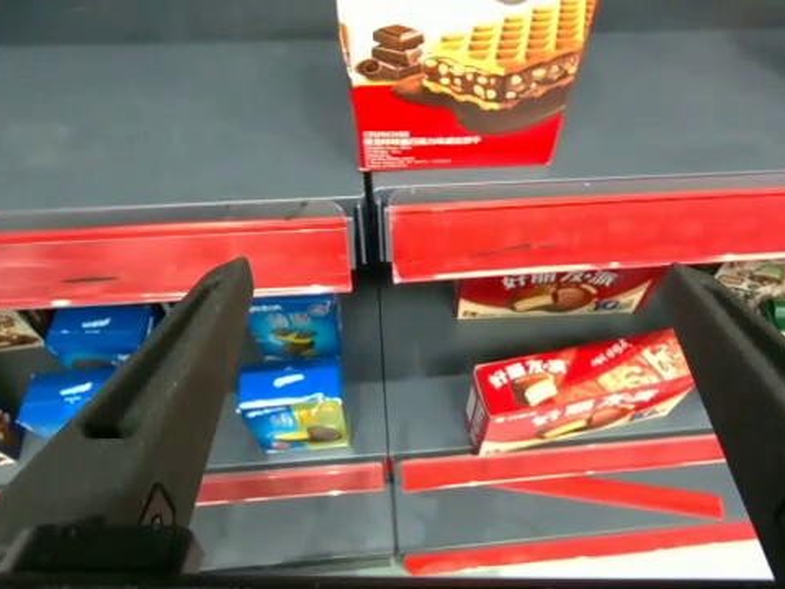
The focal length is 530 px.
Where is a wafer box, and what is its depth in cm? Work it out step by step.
Pixel: (465, 82)
Edges: (350, 85), (573, 85)
Size in pixels = 573 - 350 = 223 px
Physical size ≈ 9.5 cm
Distance = focal length · physical size / size in pixels = 530 · 9.5 / 223 = 22.6 cm
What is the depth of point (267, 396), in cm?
48.8
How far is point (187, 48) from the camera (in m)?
0.335
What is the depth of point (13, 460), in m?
0.541
